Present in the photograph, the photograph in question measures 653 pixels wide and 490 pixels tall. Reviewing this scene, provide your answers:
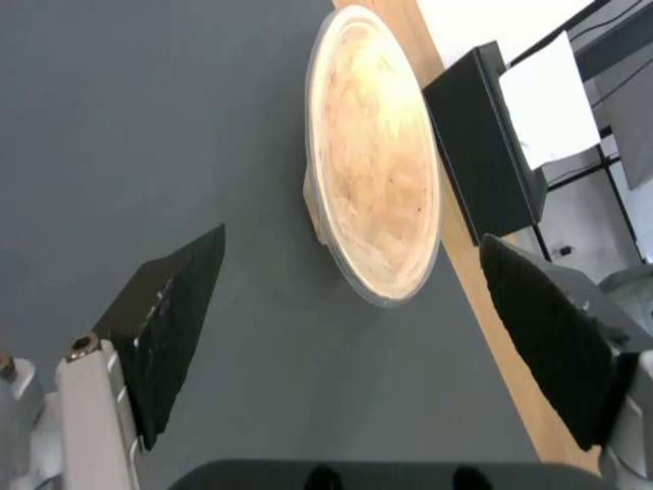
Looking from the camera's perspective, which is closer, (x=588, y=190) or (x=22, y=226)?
(x=22, y=226)

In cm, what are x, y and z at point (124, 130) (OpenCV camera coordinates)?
(-12.5, -5.3, 20.5)

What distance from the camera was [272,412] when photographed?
0.23m

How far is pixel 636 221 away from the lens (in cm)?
214.0

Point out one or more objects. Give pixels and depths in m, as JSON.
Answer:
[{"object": "beige paper bowl", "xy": [371, 156], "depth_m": 0.319}, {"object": "black tissue box", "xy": [483, 135], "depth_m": 0.449}]

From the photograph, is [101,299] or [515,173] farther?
[515,173]

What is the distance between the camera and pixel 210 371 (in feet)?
0.69

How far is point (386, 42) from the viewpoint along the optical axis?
0.31 metres

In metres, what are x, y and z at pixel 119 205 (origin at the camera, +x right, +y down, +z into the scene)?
(-0.122, -0.017, 0.194)

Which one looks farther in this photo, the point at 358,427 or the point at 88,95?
the point at 358,427

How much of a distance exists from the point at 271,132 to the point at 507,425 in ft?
1.38

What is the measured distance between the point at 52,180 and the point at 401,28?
1.596 ft

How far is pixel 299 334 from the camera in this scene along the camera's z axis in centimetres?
25.9

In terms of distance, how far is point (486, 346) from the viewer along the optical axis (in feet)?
1.50

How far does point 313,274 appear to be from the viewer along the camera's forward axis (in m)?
0.28

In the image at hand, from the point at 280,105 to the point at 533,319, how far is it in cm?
25.2

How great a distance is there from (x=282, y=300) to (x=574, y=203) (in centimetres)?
299.1

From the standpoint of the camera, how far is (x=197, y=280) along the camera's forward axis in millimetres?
108
